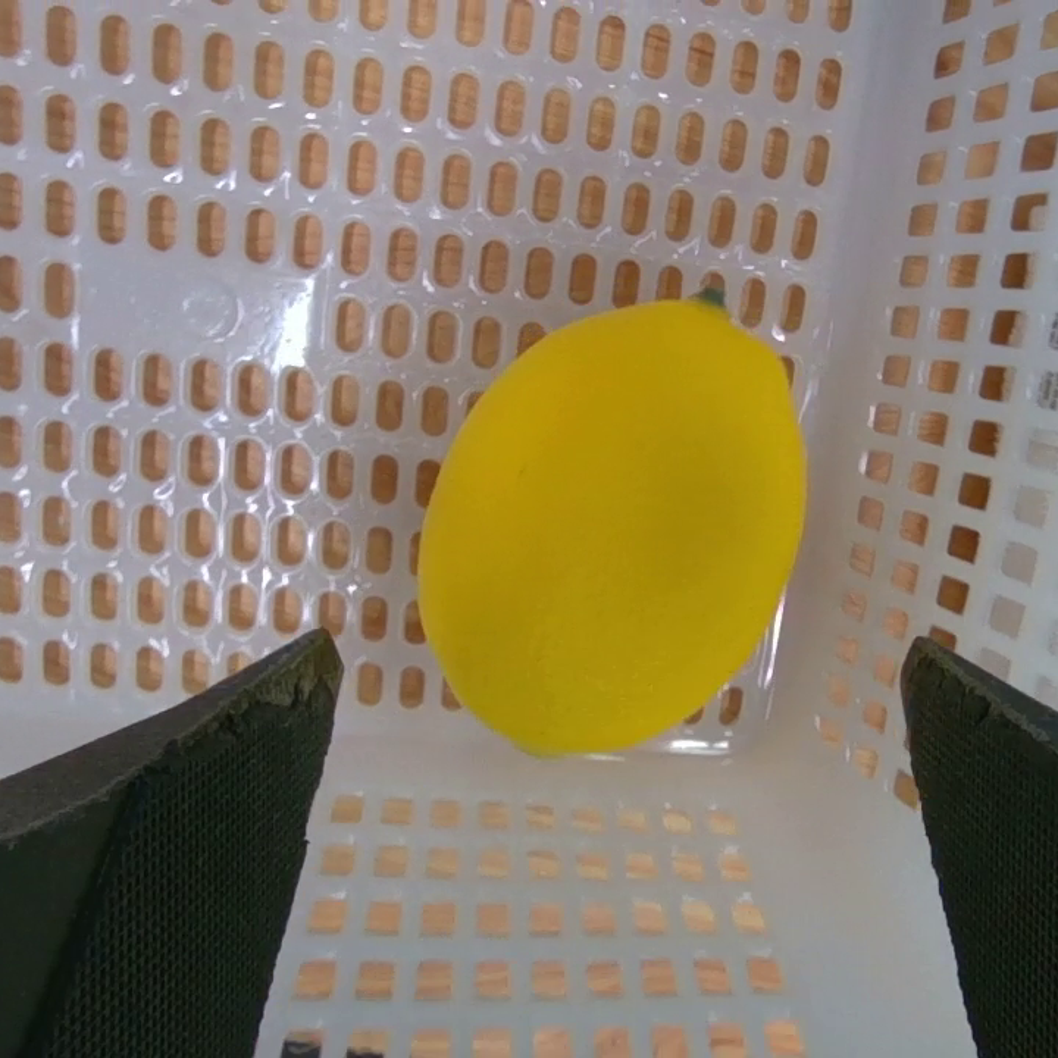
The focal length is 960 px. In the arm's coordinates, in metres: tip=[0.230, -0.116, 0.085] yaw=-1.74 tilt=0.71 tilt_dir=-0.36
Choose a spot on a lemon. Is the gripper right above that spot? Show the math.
Lemon: pixel (620, 490)
Where the gripper would land: (602, 625)
Error right in the picture: about 0.003 m
Error up in the picture: about 0.024 m
Picture right, in the arm's axes = (cos(yaw), sin(yaw)) = (cos(-1.74), sin(-1.74)) = (-0.168, -0.986)
Picture up, in the arm's axes = (-sin(yaw), cos(yaw)) = (0.986, -0.168)
Move = error right * picture right + error up * picture up = 0.003 * (-0.168, -0.986) + 0.024 * (0.986, -0.168) = (0.023, -0.007) m
Target = tip + move = (0.230, -0.116) + (0.023, -0.007) = (0.253, -0.123) m
Length of the move = sqrt(0.023^2 + (-0.007)^2) = 0.024 m
Lined up (within 0.02 m)? 0.024 >= 0.02, so no
